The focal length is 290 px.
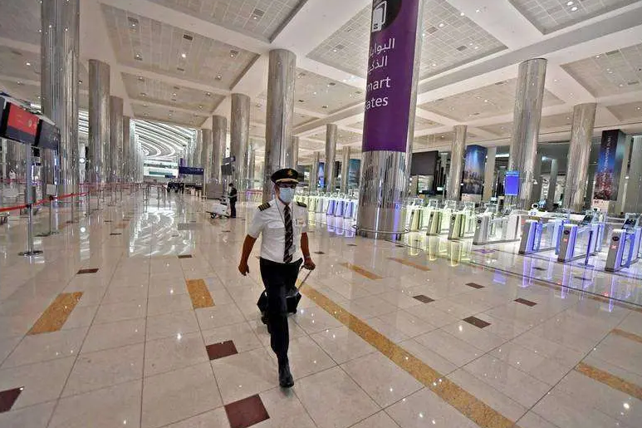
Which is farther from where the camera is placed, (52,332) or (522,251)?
(522,251)

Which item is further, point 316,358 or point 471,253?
point 471,253

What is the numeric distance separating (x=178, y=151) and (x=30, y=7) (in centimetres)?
5611

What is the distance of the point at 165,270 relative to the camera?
3964 mm

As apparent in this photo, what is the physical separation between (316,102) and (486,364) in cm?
1895

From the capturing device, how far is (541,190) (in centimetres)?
2753

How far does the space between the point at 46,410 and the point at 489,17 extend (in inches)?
463

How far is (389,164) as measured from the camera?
22.8 ft

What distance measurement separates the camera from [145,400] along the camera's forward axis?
5.28 ft

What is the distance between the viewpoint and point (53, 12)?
23.4 feet

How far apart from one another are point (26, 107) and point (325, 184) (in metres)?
22.3

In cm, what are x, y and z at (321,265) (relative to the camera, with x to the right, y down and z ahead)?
(0, 81, 461)

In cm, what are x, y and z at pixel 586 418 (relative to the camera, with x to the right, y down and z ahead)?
(151, 116, 167)

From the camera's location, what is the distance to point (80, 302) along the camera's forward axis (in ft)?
9.27

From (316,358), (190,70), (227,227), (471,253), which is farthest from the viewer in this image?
(190,70)

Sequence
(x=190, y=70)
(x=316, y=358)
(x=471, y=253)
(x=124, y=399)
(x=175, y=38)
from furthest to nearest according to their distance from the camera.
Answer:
(x=190, y=70)
(x=175, y=38)
(x=471, y=253)
(x=316, y=358)
(x=124, y=399)

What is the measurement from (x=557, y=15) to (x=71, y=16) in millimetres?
13398

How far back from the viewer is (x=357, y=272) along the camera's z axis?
436cm

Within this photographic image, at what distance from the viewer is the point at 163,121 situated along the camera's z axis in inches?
1058

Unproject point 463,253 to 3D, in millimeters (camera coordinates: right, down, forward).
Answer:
(3038, 853, 6268)

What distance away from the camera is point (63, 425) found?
1415 mm

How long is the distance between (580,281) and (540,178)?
1102 inches

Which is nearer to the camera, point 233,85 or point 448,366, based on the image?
point 448,366
